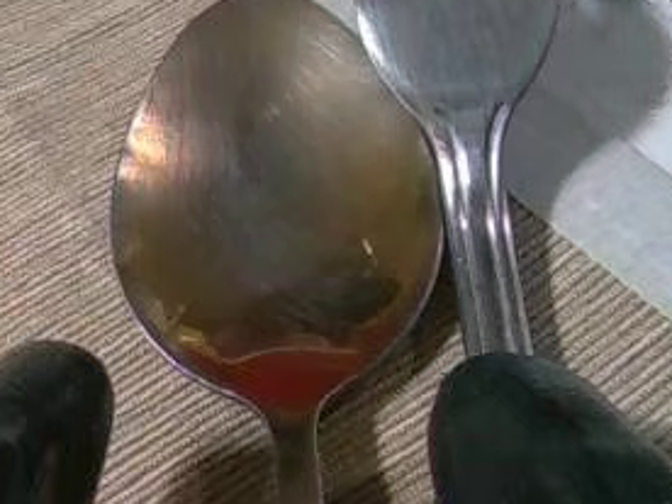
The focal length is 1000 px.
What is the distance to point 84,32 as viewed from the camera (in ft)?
0.53

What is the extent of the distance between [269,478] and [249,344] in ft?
0.06

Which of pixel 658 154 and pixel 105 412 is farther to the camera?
pixel 658 154

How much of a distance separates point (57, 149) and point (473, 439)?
7.8cm

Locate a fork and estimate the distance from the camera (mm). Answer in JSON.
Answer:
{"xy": [468, 52], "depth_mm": 136}

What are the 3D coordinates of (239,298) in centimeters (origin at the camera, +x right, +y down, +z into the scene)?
(-1.2, 0.6, 12.4)

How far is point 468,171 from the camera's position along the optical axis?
13.0cm

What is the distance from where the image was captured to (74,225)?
0.446 feet

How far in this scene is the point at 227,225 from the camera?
0.13 m

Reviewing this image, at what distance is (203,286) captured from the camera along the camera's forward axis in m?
0.12

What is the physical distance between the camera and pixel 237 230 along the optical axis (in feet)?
0.42

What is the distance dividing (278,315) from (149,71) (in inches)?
2.03

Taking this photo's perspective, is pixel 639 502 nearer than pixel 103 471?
Yes

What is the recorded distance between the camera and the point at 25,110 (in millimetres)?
152

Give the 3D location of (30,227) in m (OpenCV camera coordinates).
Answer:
(-0.043, -0.003, 0.137)

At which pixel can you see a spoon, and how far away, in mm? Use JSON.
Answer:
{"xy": [286, 254], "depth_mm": 127}

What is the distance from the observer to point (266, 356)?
12.2 cm

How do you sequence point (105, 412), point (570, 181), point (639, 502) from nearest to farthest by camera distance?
1. point (639, 502)
2. point (105, 412)
3. point (570, 181)

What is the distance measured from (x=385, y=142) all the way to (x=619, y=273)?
3.4cm
